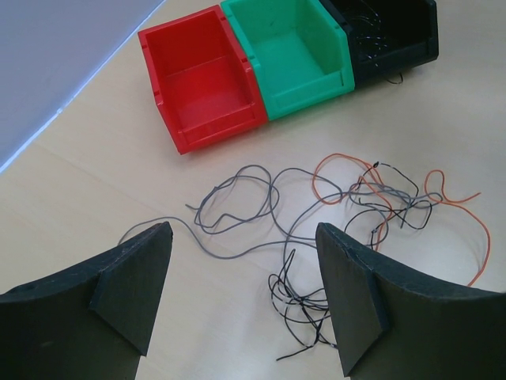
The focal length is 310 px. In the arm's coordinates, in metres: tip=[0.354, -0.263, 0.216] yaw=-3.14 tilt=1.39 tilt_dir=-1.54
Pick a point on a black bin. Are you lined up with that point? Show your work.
Black bin: pixel (392, 33)
Spot straight below the gripper: (278, 299)
Offset right in the image ≈ 0.188 m
Offset up in the image ≈ 0.368 m
Image right, in the arm's axes = (cos(yaw), sin(yaw)) = (cos(-3.14), sin(-3.14)) = (-1.000, -0.002)
Image up, in the arm's axes = (-sin(yaw), cos(yaw)) = (0.002, -1.000)
Move = offset right · image right + offset up · image up = 0.188 · (-1.000, -0.002) + 0.368 · (0.002, -1.000) = (-0.187, -0.368) m
Target = tip + move = (0.354, -0.263) + (-0.187, -0.368) = (0.167, -0.631) m
Length of the move = √((-0.187)² + (-0.368)²) = 0.413 m
Lined up (within 0.02 m)? 0.413 ≥ 0.02, so no
